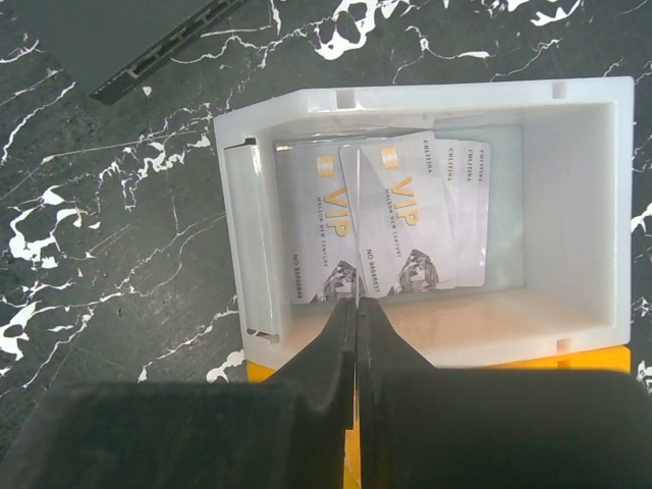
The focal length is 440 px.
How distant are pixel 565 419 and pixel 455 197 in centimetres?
22.9

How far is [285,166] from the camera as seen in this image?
24.1 centimetres

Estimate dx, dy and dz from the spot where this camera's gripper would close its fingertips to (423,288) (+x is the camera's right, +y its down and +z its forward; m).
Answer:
(0.045, 0.005, 0.103)

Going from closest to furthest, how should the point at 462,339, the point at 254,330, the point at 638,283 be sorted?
the point at 462,339 < the point at 254,330 < the point at 638,283

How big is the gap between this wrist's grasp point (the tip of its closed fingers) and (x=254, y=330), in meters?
0.090

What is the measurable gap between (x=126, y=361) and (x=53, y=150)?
0.118 m

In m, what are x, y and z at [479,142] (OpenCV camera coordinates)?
(0.089, -0.059, 0.248)

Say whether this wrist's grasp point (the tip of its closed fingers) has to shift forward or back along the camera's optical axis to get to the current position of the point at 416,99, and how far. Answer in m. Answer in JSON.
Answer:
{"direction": "forward", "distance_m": 0.022}

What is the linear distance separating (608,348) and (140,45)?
10.13 inches

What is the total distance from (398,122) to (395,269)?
0.268 ft

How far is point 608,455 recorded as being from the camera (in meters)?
0.028

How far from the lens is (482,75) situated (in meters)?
0.248

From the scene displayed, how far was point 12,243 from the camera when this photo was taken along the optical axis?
0.241 metres

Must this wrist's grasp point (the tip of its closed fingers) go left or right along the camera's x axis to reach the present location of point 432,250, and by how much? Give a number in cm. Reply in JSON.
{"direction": "right", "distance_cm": 5.0}

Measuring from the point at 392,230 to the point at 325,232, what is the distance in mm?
37

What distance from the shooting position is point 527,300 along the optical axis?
0.244 metres

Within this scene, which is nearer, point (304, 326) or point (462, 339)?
point (462, 339)

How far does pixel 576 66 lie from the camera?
252 millimetres

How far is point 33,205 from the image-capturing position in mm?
239

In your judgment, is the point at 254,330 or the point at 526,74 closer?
the point at 254,330

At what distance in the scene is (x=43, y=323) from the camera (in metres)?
0.248

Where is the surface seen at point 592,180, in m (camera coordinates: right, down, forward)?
(0.122, -0.029, 0.191)

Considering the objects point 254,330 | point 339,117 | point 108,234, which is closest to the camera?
point 339,117

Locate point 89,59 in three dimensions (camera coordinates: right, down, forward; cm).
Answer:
(-10.6, -8.4, 20.9)

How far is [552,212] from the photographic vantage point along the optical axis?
0.226 meters

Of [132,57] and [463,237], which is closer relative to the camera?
[132,57]

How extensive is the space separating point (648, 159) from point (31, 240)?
1.191 ft
